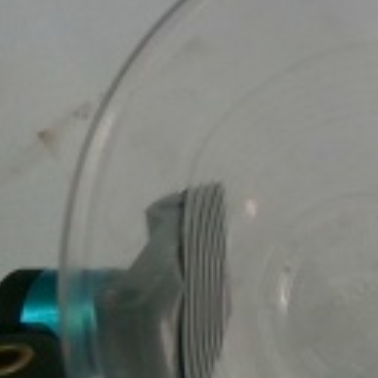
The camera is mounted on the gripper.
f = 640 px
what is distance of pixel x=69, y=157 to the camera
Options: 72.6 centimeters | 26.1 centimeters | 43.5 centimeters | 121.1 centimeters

26.1 centimeters

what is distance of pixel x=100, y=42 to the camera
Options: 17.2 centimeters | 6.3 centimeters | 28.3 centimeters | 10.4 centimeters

28.3 centimeters

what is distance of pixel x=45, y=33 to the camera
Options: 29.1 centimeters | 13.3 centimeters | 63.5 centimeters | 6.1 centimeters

29.1 centimeters

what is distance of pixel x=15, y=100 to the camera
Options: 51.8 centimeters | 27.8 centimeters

27.8 centimeters

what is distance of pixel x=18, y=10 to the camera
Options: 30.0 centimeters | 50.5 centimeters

30.0 centimeters

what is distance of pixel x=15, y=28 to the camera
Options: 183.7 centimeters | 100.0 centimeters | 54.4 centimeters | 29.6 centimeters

29.6 centimeters

